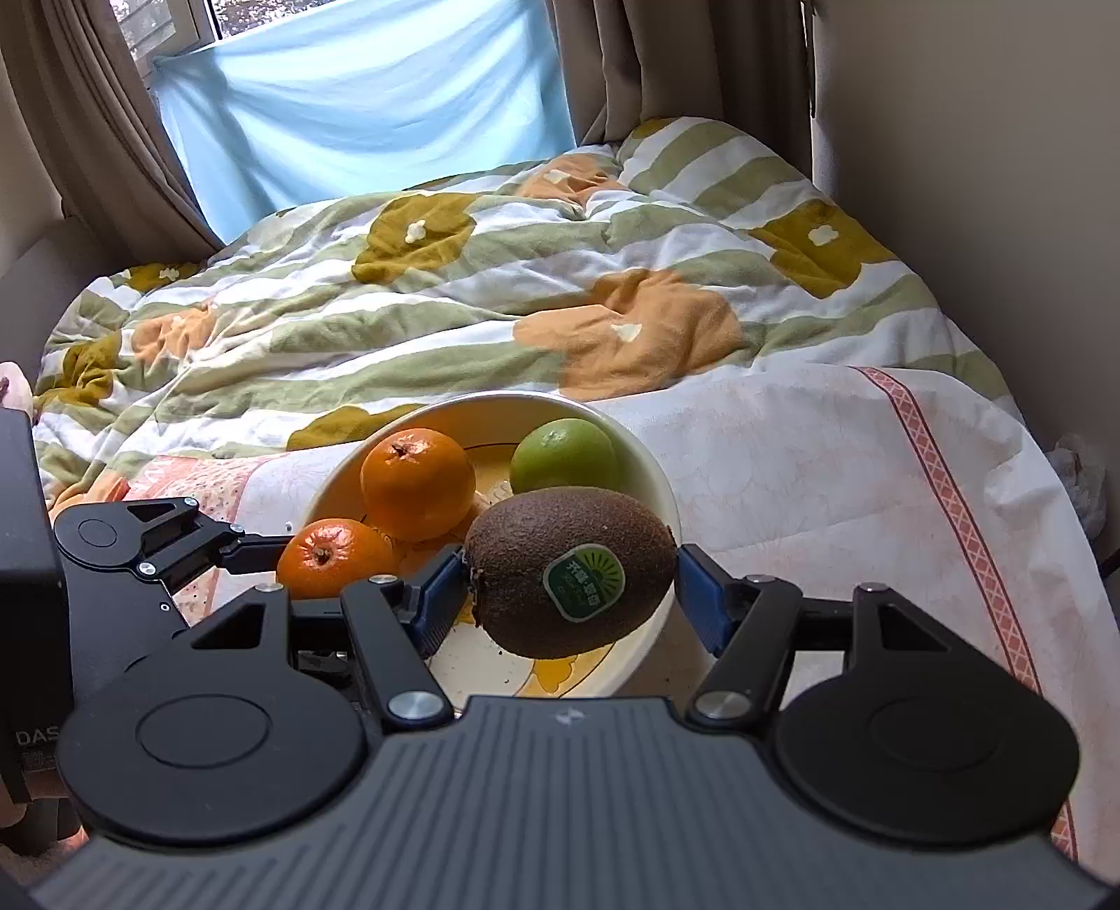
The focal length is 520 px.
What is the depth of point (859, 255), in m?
0.64
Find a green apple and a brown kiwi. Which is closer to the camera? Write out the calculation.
Green apple: pixel (561, 453), depth ≈ 24.1 cm
Brown kiwi: pixel (569, 567), depth ≈ 11.8 cm
Compare the depths: 11.8 < 24.1
Closer: brown kiwi
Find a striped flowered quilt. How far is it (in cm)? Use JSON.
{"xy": [593, 273], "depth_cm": 72.6}
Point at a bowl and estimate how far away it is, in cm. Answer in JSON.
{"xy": [488, 425], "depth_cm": 30.5}
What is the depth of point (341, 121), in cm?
116.4
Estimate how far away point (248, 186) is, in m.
1.24
